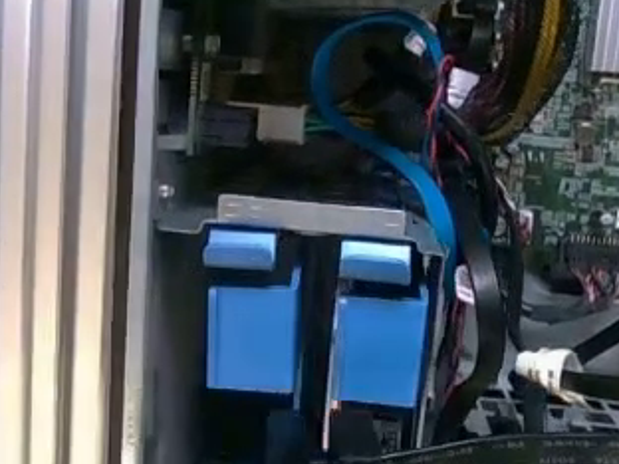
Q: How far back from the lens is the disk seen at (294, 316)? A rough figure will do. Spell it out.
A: Nineteen centimetres.
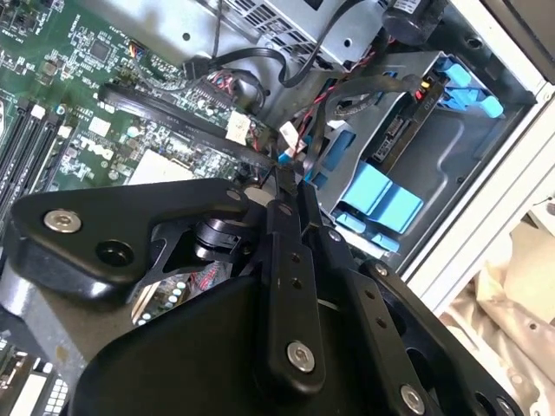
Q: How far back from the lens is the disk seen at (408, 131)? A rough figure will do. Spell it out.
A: Twenty centimetres.
